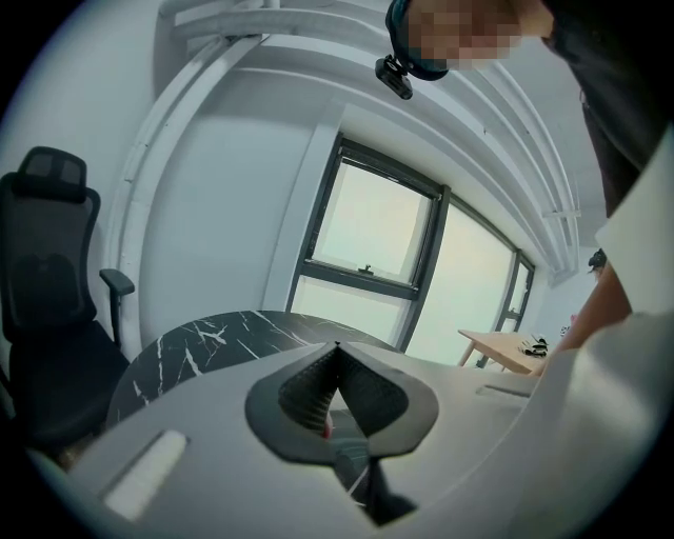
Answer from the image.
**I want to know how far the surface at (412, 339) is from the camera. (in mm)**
1223mm

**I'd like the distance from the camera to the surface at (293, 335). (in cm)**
50.5cm

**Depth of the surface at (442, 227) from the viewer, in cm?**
107.0cm

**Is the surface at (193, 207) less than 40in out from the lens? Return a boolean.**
True

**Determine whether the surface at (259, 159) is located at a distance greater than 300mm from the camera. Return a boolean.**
True

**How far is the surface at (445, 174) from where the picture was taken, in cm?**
91.0cm

